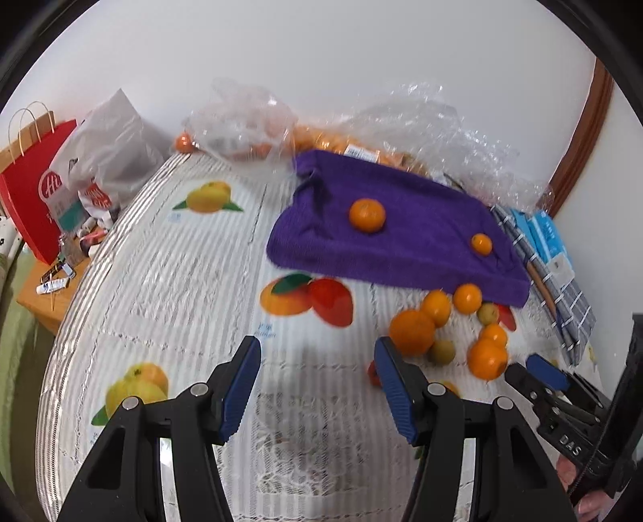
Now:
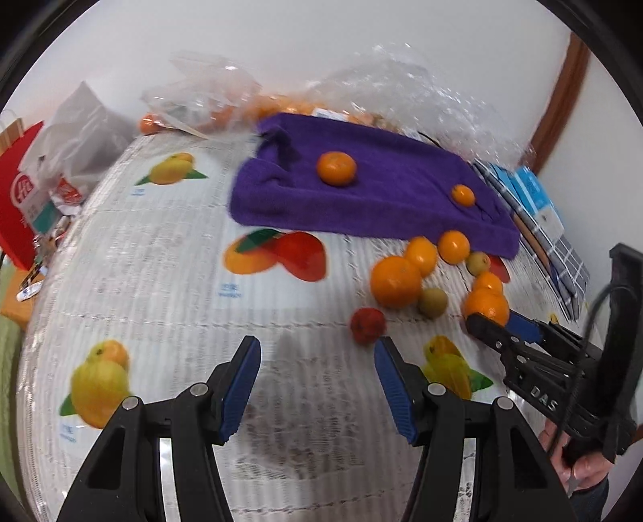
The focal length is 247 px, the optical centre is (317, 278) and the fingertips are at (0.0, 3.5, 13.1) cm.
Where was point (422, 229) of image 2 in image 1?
[441, 280]
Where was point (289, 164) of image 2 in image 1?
[322, 205]
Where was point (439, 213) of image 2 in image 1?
[457, 268]
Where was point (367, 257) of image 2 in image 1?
[388, 307]
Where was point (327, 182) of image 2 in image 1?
[358, 228]
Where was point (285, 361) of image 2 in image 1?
[310, 397]
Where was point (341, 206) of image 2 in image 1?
[369, 258]
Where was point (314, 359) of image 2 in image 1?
[335, 397]
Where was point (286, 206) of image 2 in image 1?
[321, 256]
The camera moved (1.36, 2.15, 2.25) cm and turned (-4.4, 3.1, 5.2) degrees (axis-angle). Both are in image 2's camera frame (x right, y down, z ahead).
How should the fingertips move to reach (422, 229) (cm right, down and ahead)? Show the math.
Match in image 1: (441, 280)
Lens distortion: too large to triangulate
Depth ≈ 22.2 cm
Right of the camera ≈ 10.3 cm
Down from the camera ≈ -4.9 cm
From the fingertips = (right, down, depth) - fingertips = (10.3, -4.9, 22.2) - (0.0, 3.5, 13.1) = (10.3, -8.4, 9.1) cm
Between the fingers? no
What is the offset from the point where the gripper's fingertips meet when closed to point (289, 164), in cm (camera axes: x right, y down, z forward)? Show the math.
Match in image 1: (322, 205)
Lens distortion: too large to triangulate
Depth ≈ 26.3 cm
Right of the camera ≈ -3.3 cm
Down from the camera ≈ -13.3 cm
From the fingertips = (right, down, depth) - fingertips = (-3.3, -13.3, 26.3) - (0.0, 3.5, 13.1) = (-3.3, -16.8, 13.2) cm
Between the fingers? no
